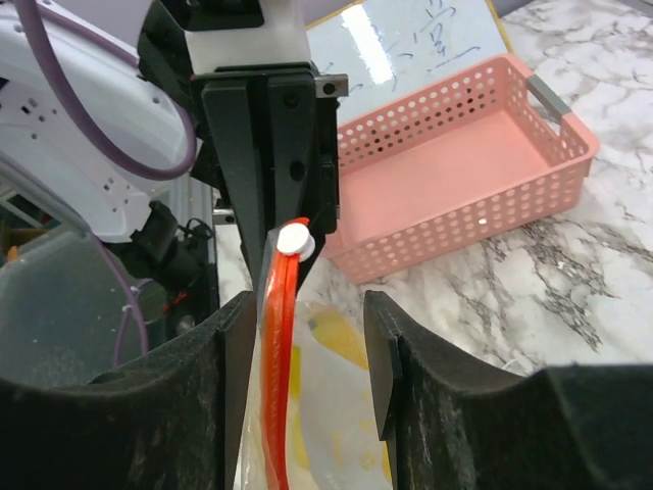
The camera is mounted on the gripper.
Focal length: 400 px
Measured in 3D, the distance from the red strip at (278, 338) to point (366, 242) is 26.5 cm.
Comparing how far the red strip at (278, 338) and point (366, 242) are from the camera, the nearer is the red strip at (278, 338).
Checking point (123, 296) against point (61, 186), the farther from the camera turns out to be point (123, 296).
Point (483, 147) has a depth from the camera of 53.2 cm.
